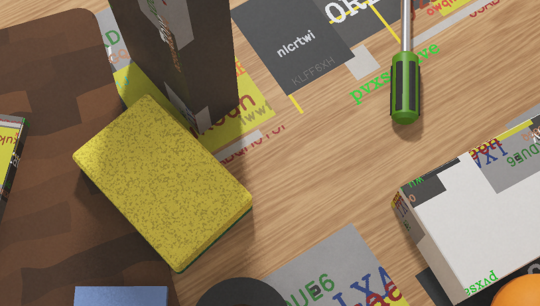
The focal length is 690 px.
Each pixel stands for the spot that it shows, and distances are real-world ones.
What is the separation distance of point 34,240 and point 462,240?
0.945 ft

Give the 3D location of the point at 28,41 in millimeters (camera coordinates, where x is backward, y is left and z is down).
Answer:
(-529, 187, -86)

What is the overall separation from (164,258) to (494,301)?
212mm

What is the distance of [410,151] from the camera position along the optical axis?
1.639ft

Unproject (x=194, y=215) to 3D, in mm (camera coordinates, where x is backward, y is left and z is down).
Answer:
(-454, 50, 41)

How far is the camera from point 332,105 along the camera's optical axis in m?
0.51

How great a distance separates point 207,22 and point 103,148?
0.14 metres

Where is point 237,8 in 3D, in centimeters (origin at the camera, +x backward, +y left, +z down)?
(-54.2, 2.6, -11.4)

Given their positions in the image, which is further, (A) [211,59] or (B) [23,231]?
(B) [23,231]

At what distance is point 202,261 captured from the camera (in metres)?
0.47

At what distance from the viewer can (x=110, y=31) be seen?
535 mm

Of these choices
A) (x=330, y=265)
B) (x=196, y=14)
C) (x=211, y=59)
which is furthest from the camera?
(x=330, y=265)

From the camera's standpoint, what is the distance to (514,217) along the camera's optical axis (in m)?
0.44

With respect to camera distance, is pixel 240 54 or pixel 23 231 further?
pixel 240 54

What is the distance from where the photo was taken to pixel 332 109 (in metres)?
0.51

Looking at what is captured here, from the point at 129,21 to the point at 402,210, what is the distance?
8.65 inches

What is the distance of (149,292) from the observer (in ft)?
1.49

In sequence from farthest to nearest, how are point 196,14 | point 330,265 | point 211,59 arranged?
point 330,265 > point 211,59 > point 196,14

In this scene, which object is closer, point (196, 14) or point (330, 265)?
point (196, 14)

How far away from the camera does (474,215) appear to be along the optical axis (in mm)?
442

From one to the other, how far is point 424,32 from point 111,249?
11.28 inches

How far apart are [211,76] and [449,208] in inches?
6.91

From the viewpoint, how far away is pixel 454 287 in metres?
0.44
